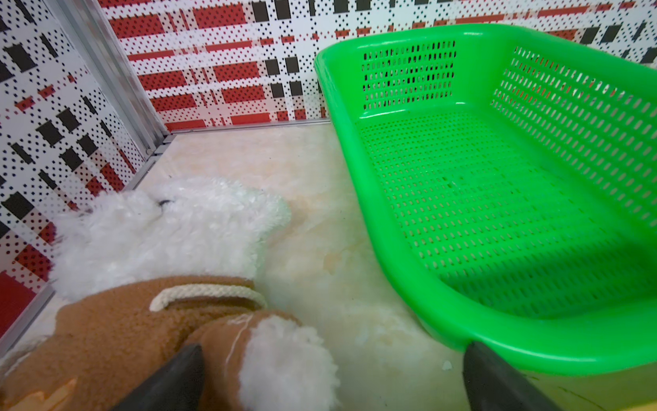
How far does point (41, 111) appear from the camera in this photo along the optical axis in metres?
0.312

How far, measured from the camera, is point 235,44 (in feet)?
1.273

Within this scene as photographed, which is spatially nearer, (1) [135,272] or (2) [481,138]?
(1) [135,272]

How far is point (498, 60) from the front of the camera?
0.346 m

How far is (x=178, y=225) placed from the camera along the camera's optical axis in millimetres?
157

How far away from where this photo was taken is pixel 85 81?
0.366 metres

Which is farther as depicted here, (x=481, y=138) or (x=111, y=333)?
(x=481, y=138)

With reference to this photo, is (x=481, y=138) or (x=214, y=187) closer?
(x=214, y=187)

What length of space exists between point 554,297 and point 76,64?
0.568 m

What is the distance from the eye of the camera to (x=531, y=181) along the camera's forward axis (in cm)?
27.3

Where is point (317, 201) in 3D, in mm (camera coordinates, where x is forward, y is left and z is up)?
(286, 11, 4)

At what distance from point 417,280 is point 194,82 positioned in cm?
44.8

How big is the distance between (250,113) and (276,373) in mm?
439

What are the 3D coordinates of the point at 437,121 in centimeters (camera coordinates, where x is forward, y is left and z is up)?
(36.9, -15.1, 10.8)

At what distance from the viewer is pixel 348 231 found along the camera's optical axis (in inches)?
9.92

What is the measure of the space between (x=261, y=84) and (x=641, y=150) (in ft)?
1.451

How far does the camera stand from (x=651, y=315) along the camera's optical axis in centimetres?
9.3

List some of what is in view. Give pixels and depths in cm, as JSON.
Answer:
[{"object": "plush bear", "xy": [162, 226], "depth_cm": 15.4}, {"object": "deep green basket", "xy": [567, 342], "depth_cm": 8.9}]
